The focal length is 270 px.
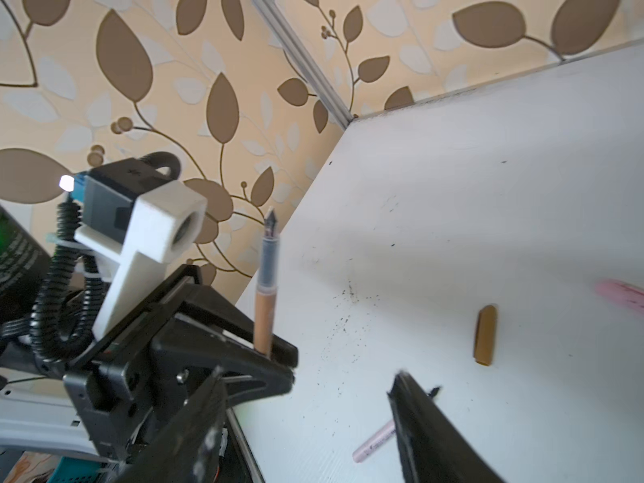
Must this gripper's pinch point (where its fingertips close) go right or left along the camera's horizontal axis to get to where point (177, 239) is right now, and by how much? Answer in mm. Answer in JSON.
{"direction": "left", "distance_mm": 67}

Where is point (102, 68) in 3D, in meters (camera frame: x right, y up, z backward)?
(-0.440, 0.325, -0.512)

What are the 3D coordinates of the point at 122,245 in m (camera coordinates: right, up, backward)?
(-0.097, -0.002, -0.126)

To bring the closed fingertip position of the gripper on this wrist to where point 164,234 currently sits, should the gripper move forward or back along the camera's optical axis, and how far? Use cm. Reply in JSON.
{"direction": "forward", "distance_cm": 2.6}

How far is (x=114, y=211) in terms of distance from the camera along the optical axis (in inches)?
4.70

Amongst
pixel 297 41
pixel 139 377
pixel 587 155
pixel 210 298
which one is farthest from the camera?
pixel 297 41

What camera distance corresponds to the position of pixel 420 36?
534mm

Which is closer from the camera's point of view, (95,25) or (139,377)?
(139,377)

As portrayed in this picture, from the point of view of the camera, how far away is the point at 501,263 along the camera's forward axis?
1.080 ft

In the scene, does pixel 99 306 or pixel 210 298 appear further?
pixel 210 298

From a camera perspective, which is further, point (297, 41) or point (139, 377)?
point (297, 41)

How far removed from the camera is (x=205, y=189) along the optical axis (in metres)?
0.664

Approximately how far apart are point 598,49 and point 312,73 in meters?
0.577

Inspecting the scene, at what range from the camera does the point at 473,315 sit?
12.53 inches

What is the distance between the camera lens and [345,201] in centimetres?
60.1

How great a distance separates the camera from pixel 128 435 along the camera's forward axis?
5.73 inches

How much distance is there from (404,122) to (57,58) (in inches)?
27.47

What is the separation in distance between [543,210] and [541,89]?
0.722ft

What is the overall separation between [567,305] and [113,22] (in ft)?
2.742

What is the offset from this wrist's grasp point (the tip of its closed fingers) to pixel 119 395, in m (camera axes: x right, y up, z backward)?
(-0.097, -0.025, -0.038)

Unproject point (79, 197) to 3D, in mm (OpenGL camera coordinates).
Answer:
(-115, 20, -122)

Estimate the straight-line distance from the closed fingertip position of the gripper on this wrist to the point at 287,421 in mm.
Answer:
366

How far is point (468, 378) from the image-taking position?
29.0cm

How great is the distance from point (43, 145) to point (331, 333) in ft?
2.046

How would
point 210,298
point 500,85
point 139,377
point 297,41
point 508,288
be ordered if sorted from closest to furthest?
1. point 139,377
2. point 210,298
3. point 508,288
4. point 500,85
5. point 297,41

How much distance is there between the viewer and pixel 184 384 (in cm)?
15.6

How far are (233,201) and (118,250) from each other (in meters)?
0.610
